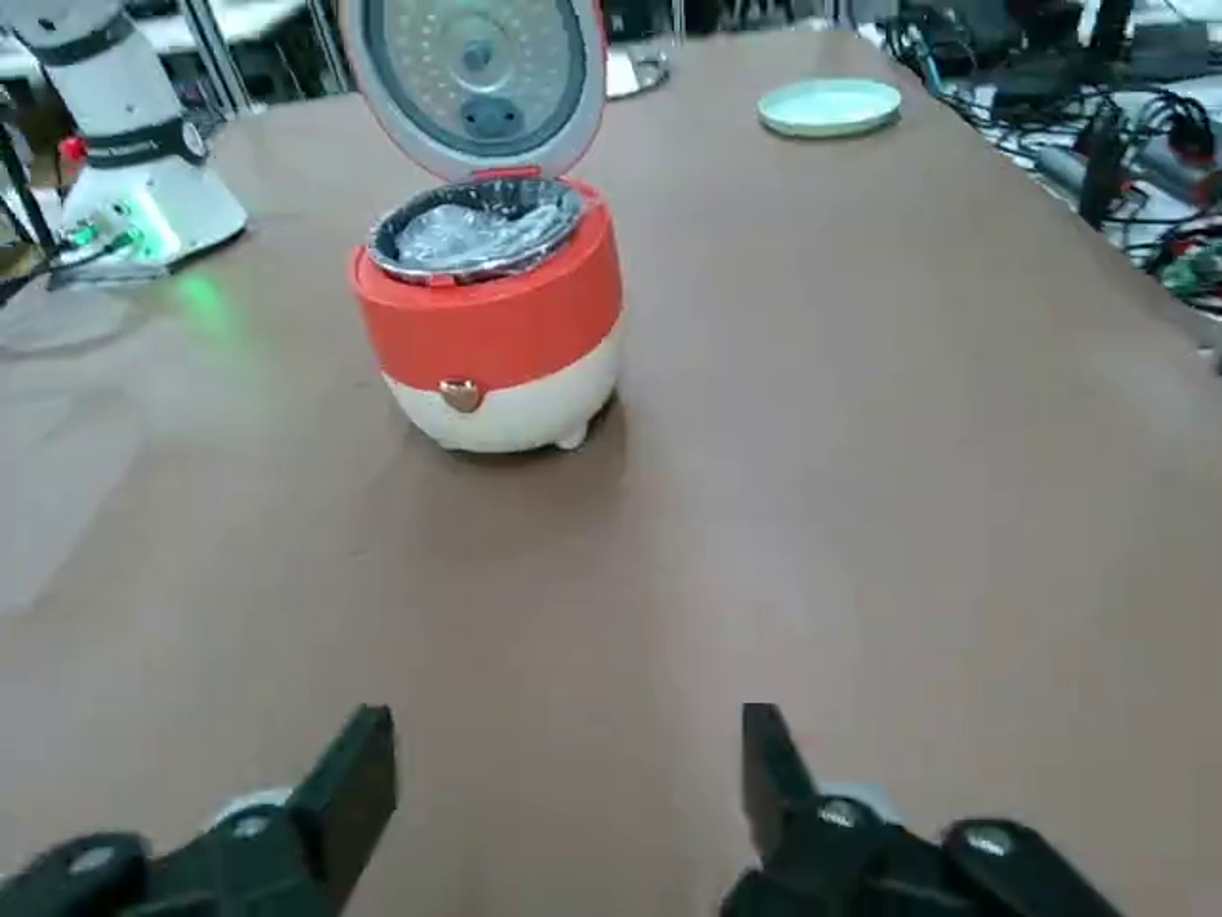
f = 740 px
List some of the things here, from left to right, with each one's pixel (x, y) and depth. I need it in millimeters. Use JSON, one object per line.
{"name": "red white rice cooker", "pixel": [499, 100], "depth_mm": 514}
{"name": "light green plate", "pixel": [823, 107], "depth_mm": 990}

